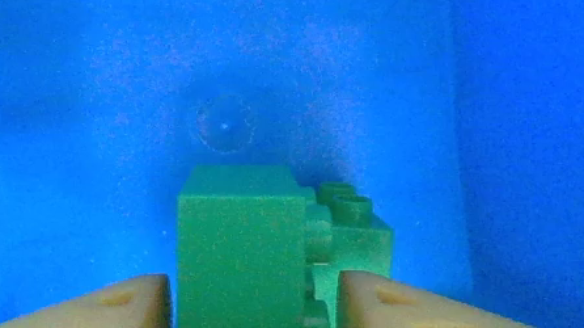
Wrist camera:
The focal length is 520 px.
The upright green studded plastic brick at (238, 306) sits 18 millimeters from the gripper's fingertips.
